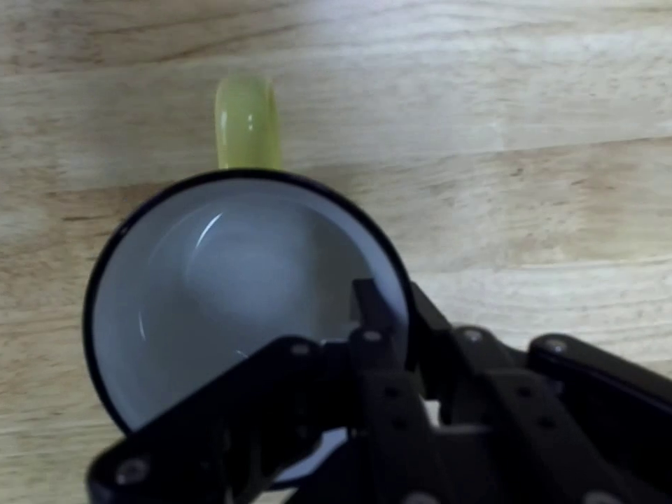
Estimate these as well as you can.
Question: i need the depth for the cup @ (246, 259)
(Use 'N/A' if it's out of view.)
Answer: roughly 19.3 cm

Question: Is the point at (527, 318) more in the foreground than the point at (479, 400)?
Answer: no

